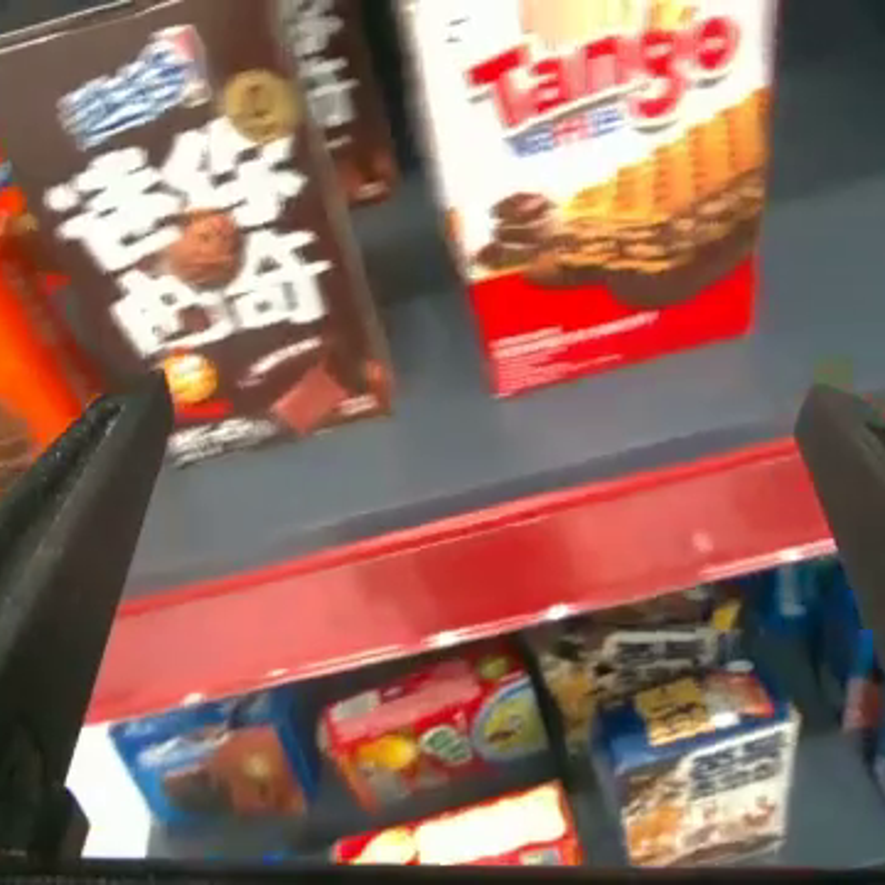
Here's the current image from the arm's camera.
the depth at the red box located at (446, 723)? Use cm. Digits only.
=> 58.0
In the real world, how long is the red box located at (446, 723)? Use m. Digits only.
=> 0.153
